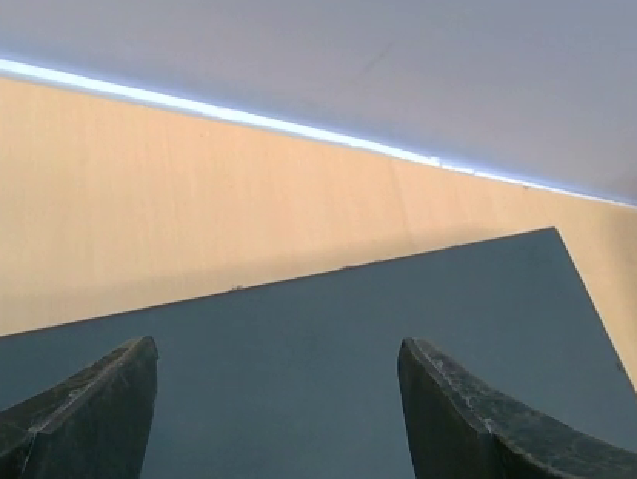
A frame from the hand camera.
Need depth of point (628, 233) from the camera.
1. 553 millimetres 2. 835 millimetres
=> 1. 553 millimetres
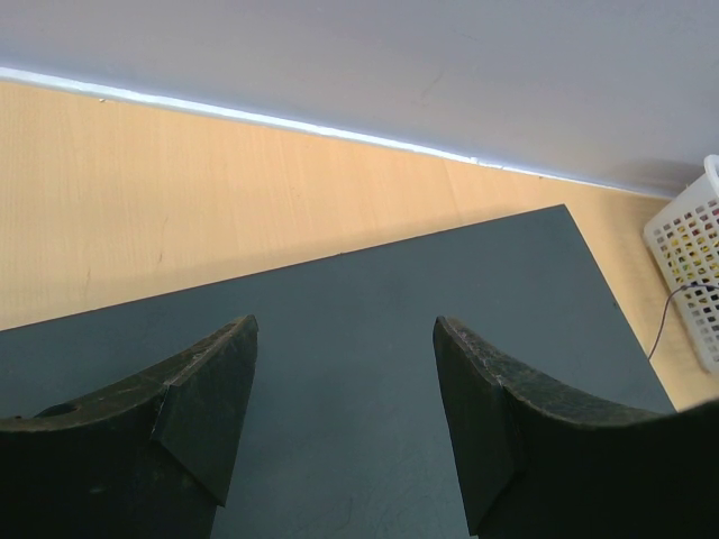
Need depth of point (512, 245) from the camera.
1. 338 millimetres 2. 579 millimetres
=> 1. 338 millimetres
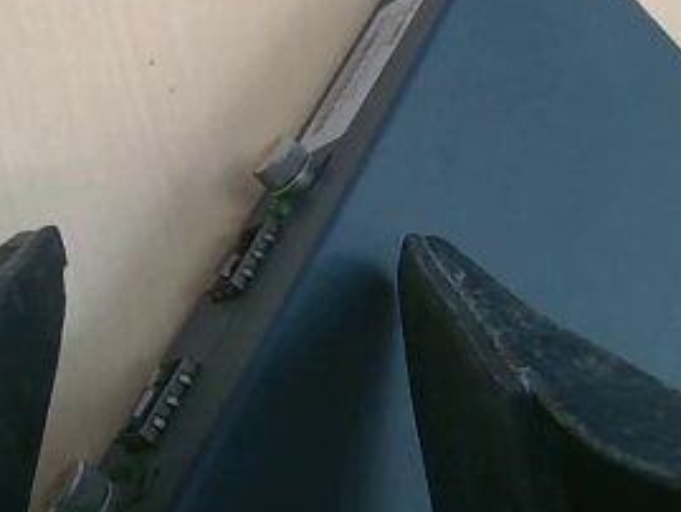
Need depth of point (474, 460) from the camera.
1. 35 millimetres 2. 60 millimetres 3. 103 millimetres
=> 3. 103 millimetres
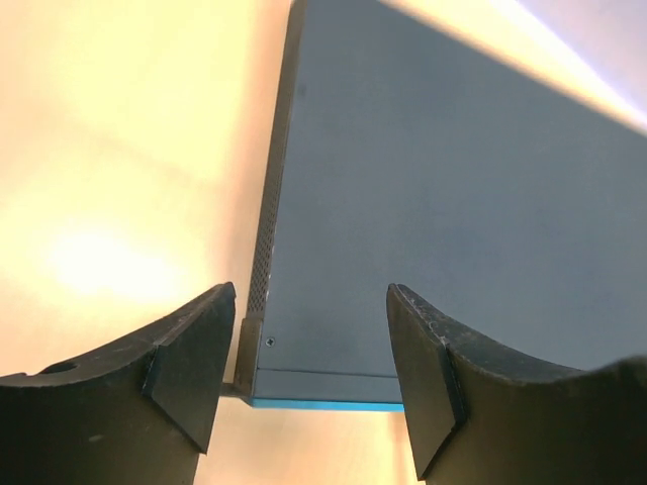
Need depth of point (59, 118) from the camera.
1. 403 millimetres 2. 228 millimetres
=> 2. 228 millimetres
